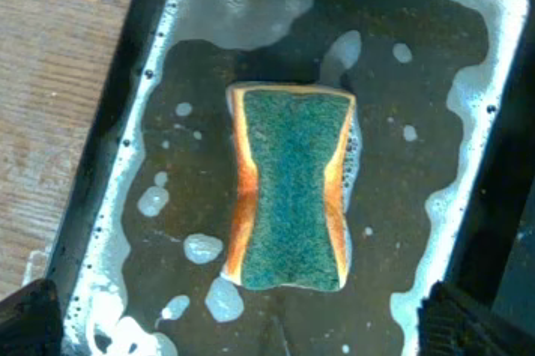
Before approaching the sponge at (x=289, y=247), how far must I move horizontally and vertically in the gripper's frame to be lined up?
right by 21mm, down by 66mm
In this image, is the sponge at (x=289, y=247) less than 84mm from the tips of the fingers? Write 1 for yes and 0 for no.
0
